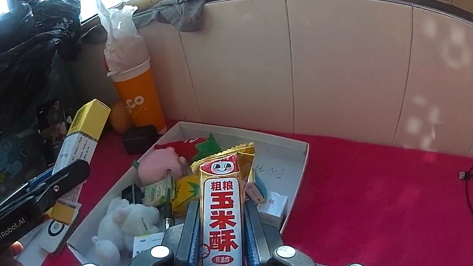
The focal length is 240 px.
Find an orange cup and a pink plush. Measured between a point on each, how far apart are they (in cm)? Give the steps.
Orange cup: pixel (135, 85), depth ≈ 40.5 cm
Pink plush: pixel (154, 164), depth ≈ 36.6 cm
Gap in the image plane ≈ 15.3 cm
Depth gap = 40.5 - 36.6 = 3.9 cm
Total distance = √(gap in the image plane² + depth gap²) = √(15.3² + 3.9²) = 15.8 cm
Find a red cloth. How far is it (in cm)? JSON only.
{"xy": [390, 209], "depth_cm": 26.1}
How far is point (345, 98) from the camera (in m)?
0.347
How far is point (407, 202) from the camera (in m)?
0.259
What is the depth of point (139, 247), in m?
0.241
